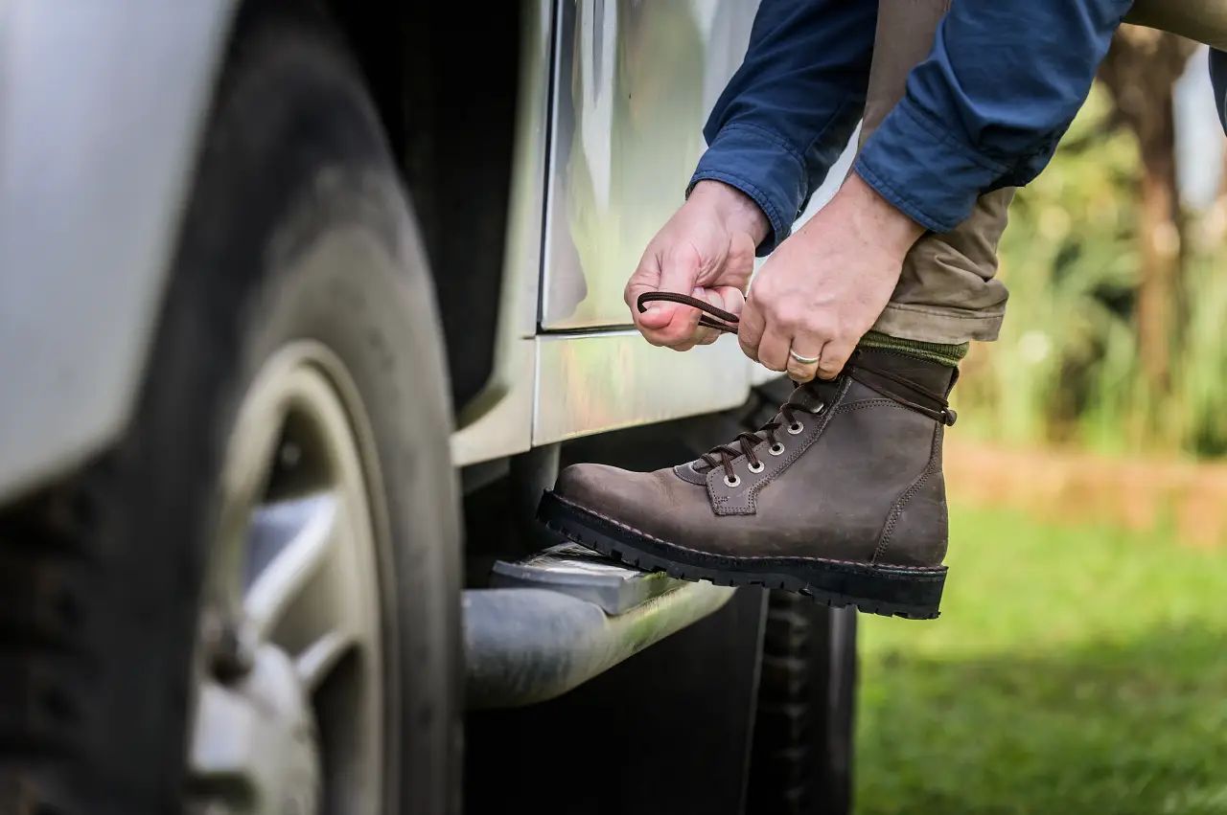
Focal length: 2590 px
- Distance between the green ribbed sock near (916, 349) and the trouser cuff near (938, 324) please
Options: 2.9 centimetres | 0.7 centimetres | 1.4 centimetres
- 2.9 centimetres
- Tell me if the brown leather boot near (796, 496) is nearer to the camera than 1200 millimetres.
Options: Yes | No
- No
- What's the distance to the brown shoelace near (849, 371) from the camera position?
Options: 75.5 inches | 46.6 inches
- 75.5 inches
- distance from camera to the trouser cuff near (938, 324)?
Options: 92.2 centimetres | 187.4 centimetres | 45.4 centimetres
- 187.4 centimetres
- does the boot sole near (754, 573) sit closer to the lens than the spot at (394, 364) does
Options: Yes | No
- No
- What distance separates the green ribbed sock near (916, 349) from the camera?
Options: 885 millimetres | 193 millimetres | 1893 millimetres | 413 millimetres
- 1893 millimetres
